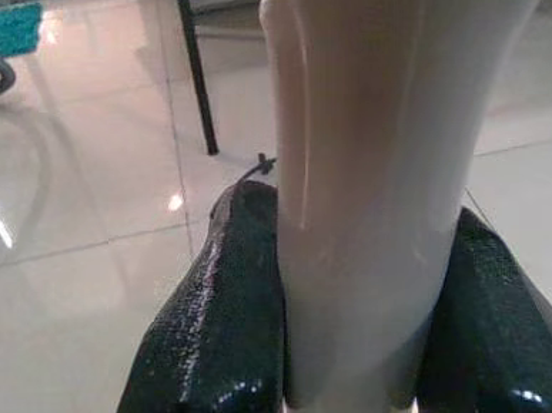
Work out how far the point at (x=26, y=278) is from the camera's viewpoint. Reply in plain English.
Answer: From the viewpoint of this photo, the point at (x=26, y=278) is 102.1cm away.
Estimate depth: the point at (x=79, y=312). Reply in plain English.
Answer: The point at (x=79, y=312) has a depth from the camera of 95.5cm.
How far is the point at (x=307, y=409) from where the picture was taken? Reply in plain English.
Answer: The image puts the point at (x=307, y=409) at a depth of 7.9cm.
